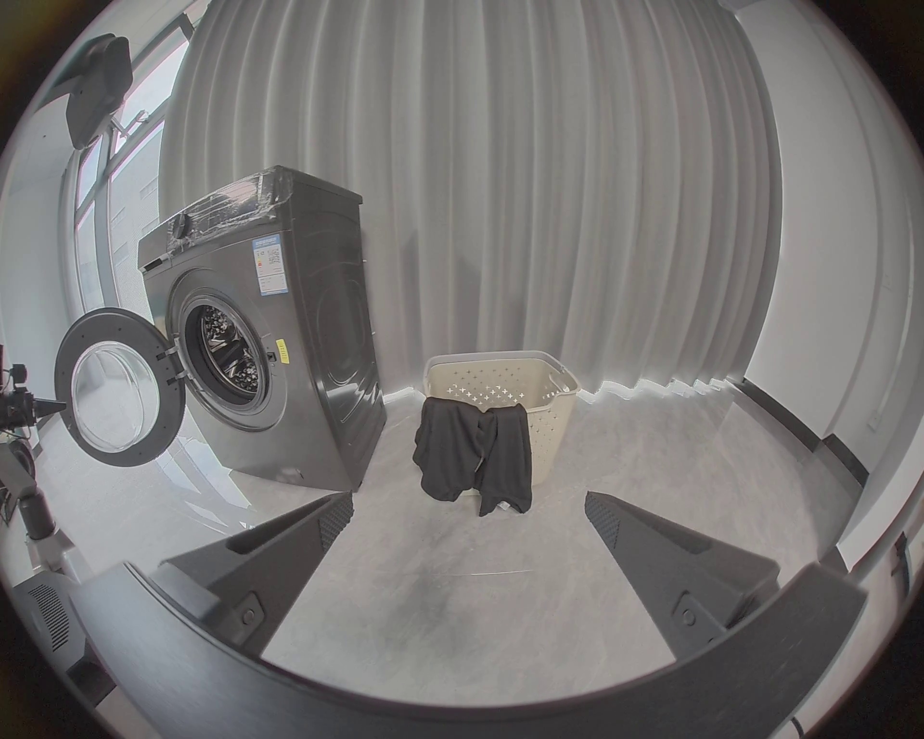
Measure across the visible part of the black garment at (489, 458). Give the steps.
Actual size ~ 27.1 cm
Edges: (414, 453), (531, 462)
Size in the image = sqrt((531 - 414)**2 + (462 - 453)**2) = 117 px
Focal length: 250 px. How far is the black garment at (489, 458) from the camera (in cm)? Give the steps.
Distance = focal length * actual size / size in the image = 250 * 27.1 / 117 = 57.9 cm
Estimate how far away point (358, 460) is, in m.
0.704
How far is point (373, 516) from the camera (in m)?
0.626
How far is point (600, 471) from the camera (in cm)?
75.2
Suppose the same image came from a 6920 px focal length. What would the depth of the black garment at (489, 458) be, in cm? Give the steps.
Distance = focal length * actual size / size in the image = 6920 * 27.1 / 117 = 1602.8 cm
